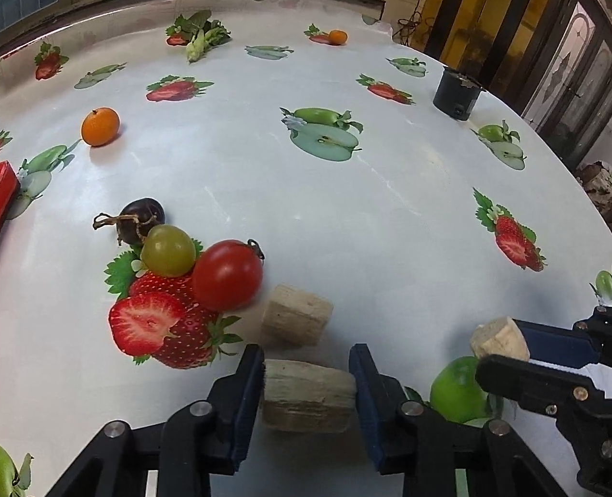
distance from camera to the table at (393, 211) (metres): 0.200
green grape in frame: 1
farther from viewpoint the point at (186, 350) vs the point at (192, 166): point at (192, 166)
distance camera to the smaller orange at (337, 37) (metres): 0.468
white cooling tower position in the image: Not in view
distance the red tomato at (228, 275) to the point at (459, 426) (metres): 0.101
